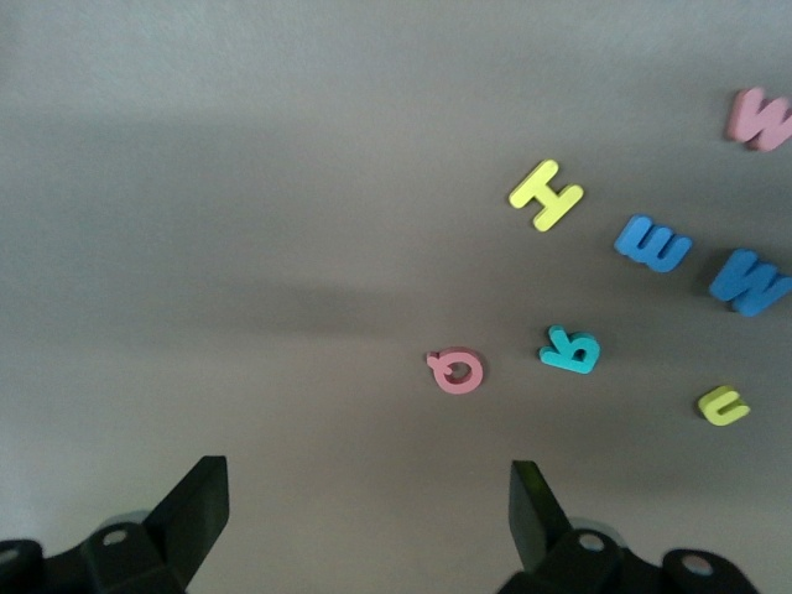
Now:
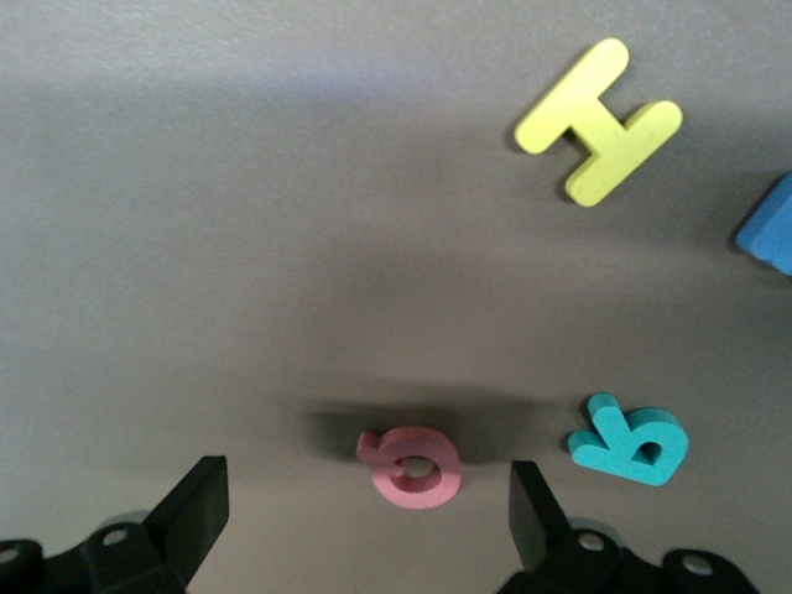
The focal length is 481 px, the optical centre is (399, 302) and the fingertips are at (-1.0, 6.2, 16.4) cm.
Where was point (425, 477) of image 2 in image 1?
[463, 374]
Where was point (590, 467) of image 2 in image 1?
[550, 364]
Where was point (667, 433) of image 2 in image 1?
[589, 344]
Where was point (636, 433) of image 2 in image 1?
[573, 344]
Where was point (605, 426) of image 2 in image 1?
[557, 341]
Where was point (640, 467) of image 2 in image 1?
[576, 363]
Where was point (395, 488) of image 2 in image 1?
[446, 381]
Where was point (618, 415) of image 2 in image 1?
[563, 335]
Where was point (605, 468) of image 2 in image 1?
[558, 364]
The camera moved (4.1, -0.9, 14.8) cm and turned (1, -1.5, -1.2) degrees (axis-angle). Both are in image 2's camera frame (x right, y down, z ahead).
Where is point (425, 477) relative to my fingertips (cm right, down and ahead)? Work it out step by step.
In image 1: (463, 374)
Lens distortion: small
Without the rotation = (463, 374) rotated by (-1, 1.5, 1.2) degrees = (474, 384)
Shift in y = 384 - 477 = -93 px
Pixels from centre = 384 - 302 = 82 px
Depth = (focal length * move down - pixels from centre * move ahead) / shift = (481 * (-0.9) - 82 * 14.8) / (-93) = (-432.9 - 1213.6) / (-93) = -1646.5 / (-93) = 17.7 cm
Right of the camera = (x - centre x) * depth / focal length = (425 - 399) * 17.7 / 481 = 1.0 cm
Down from the camera = (y - centre y) * depth / focal length = (477 - 302) * 17.7 / 481 = 6.4 cm
Offset = (right, down, depth) - fingertips = (1.0, 6.4, 17.7) - (-1.0, 6.2, 16.4) = (2.0, 0.2, 1.3) cm
Would the fingertips close on that exact spot? maybe
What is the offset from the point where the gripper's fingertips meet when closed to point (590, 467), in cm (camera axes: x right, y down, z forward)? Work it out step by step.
In image 1: (550, 364)
Lens distortion: small
Without the rotation = (550, 364) rotated by (-1, 1.5, 1.2) degrees = (563, 376)
Shift in y = 376 - 467 = -91 px
Pixels from centre = 376 - 302 = 74 px
Depth = (focal length * move down - pixels from centre * move ahead) / shift = (481 * (-0.9) - 74 * 14.8) / (-91) = (-432.9 - 1095.2) / (-91) = -1528.1 / (-91) = 16.8 cm
Right of the camera = (x - centre x) * depth / focal length = (590 - 399) * 16.8 / 481 = 6.7 cm
Down from the camera = (y - centre y) * depth / focal length = (467 - 302) * 16.8 / 481 = 5.8 cm
Offset = (right, down, depth) - fingertips = (6.7, 5.8, 16.8) - (-1.0, 6.2, 16.4) = (7.7, -0.4, 0.4) cm
Would the fingertips close on that exact spot? no
